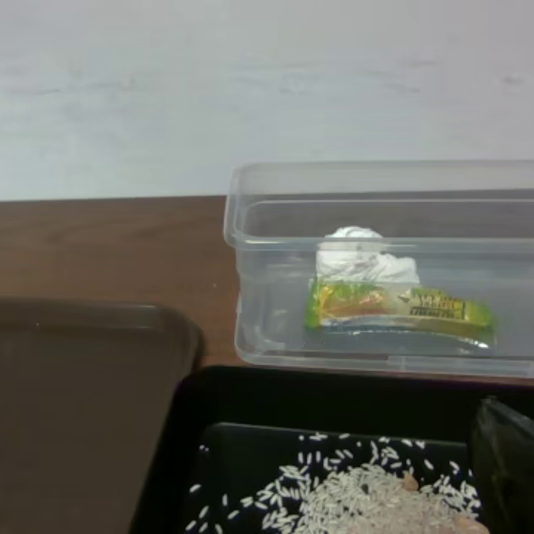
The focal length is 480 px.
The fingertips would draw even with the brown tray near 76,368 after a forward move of 21.8 centimetres.
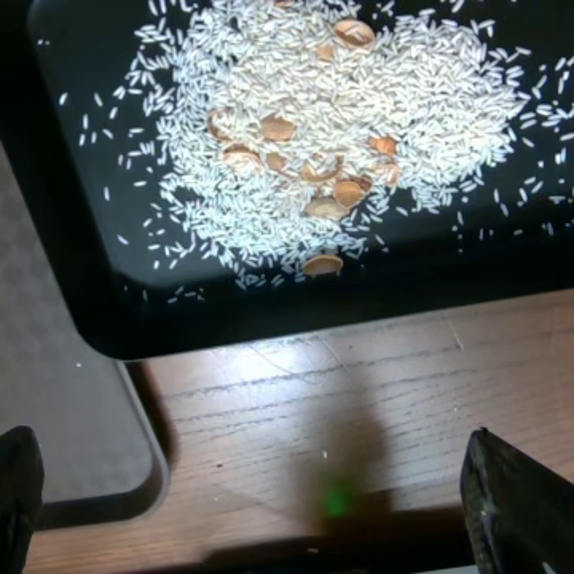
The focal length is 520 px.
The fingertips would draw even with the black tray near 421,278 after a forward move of 16.6 centimetres.
